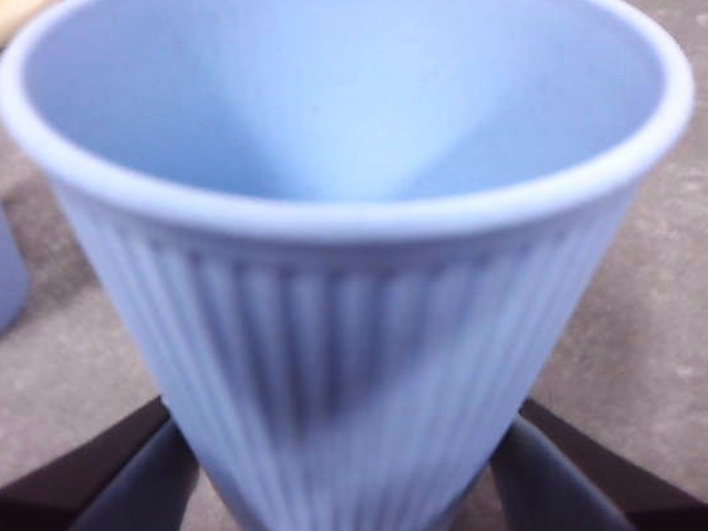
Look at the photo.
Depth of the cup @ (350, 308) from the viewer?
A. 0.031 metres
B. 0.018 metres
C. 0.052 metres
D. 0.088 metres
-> C. 0.052 metres
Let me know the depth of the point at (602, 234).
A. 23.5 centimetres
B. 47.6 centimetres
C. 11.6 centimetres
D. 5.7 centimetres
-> D. 5.7 centimetres
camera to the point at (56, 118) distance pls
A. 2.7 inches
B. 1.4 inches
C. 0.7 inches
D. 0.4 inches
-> A. 2.7 inches
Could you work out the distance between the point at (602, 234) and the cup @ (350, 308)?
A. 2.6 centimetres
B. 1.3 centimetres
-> A. 2.6 centimetres
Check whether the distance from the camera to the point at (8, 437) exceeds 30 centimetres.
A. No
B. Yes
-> A. No
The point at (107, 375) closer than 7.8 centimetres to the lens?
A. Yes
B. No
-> B. No
